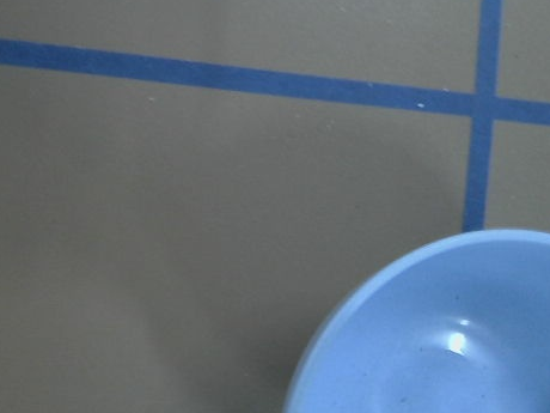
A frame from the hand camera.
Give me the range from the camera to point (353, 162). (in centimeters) Estimated at 23.4 cm.
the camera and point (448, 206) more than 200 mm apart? yep
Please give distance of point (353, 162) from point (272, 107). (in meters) Roughly 0.041 m in a straight line.
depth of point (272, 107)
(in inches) Its depth is about 8.9 in.
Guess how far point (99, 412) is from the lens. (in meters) 0.220 m from the camera.
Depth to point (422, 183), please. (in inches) It's about 9.4 in away.
